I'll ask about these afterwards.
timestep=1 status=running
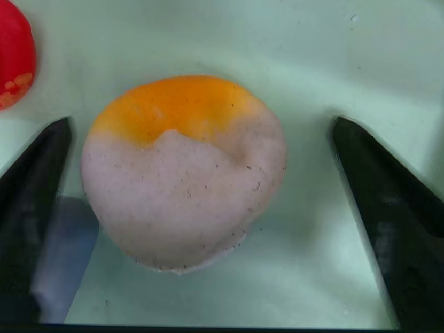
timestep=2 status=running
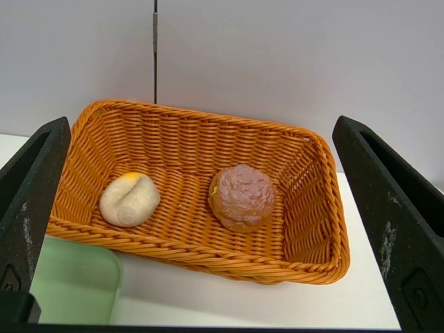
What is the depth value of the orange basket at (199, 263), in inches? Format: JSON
{"value_in": 11.7}
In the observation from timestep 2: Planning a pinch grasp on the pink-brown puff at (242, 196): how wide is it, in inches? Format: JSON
{"value_in": 2.8}
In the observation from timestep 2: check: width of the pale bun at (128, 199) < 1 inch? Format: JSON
{"value": false}
